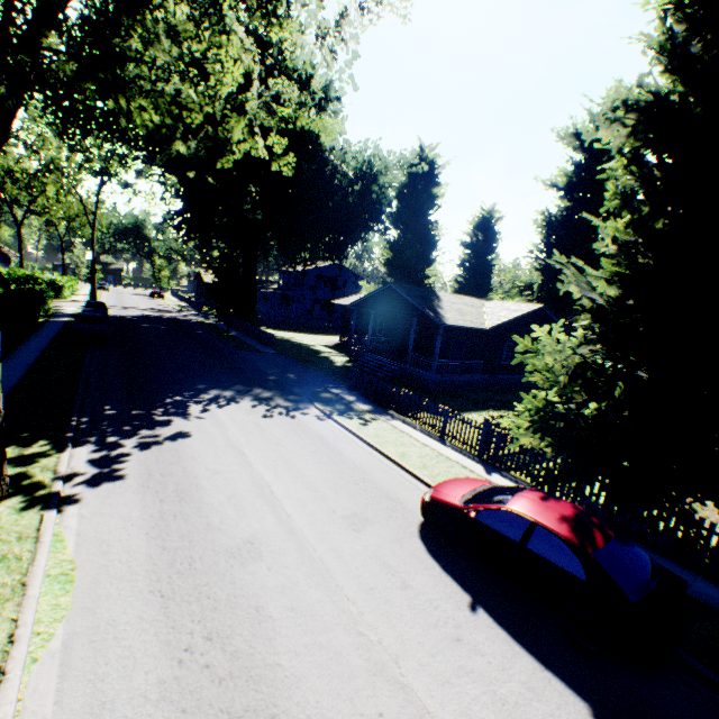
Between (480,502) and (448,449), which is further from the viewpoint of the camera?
(448,449)

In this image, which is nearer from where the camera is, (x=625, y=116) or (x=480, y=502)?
(x=480, y=502)

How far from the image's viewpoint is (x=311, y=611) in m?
5.99

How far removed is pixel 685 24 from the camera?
28.0ft

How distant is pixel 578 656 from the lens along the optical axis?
5.87 m

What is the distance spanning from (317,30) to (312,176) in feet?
84.7

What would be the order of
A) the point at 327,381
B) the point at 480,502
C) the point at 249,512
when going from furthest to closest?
the point at 327,381, the point at 249,512, the point at 480,502

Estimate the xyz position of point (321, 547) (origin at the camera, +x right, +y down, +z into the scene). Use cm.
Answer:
(-79, 395, 754)

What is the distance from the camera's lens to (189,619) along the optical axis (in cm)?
556

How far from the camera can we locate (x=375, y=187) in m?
31.1

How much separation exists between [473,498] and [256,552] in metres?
4.77

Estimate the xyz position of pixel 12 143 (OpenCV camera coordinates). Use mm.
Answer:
(-37026, -23104, 38406)

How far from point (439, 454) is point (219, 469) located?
7.47m

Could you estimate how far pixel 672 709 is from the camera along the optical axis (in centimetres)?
524

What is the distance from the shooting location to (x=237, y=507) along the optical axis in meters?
8.50

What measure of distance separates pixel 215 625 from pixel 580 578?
5.99 m

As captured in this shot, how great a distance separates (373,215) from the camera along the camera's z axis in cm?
3316

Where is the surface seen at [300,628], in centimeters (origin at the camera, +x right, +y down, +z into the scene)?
(-93, 424, 566)

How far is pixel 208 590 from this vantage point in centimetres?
613

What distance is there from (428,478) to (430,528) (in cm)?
271

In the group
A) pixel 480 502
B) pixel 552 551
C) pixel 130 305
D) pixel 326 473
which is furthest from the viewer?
pixel 130 305

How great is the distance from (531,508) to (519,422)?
14.1 feet
